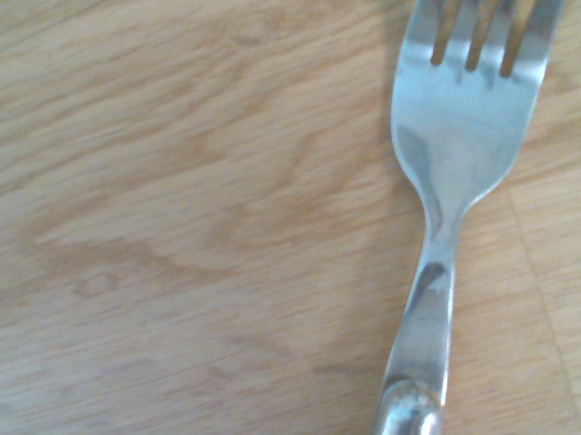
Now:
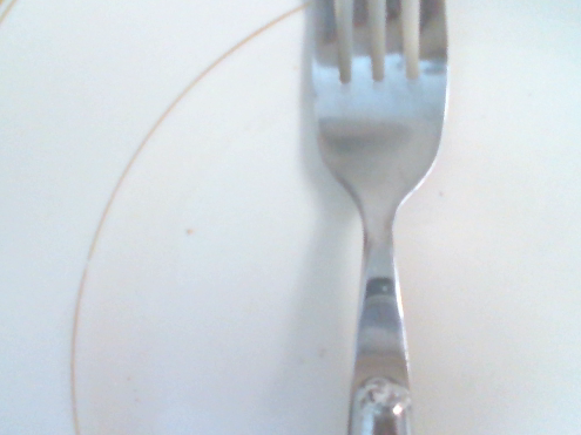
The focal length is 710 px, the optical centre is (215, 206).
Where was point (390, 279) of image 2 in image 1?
moved
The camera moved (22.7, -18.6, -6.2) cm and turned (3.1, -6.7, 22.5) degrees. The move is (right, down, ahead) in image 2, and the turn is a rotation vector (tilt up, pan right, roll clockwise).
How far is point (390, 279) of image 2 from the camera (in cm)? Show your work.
Same point in image 1: it moved, so can't triangulate
Depth ≈ 14.7 cm
